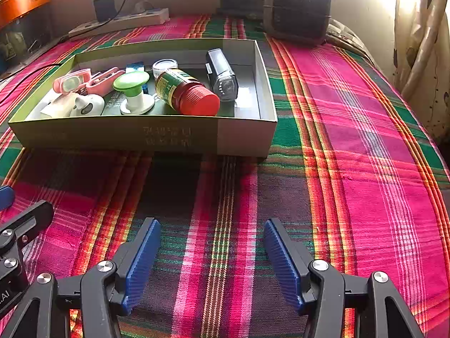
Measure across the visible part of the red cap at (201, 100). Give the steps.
Real span ~ 3.0 cm
Opposite edges: (180, 100), (219, 100)
Span in the image = 219 - 180 = 39 px
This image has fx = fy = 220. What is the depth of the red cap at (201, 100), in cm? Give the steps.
Distance = focal length * real span / span in the image = 220 * 3.0 / 39 = 16.9 cm
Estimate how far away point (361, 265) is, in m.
0.105
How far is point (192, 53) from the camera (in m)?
0.232
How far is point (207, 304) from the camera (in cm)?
9.9
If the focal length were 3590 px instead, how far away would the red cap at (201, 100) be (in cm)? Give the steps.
Distance = focal length * real span / span in the image = 3590 * 3.0 / 39 = 276.2 cm
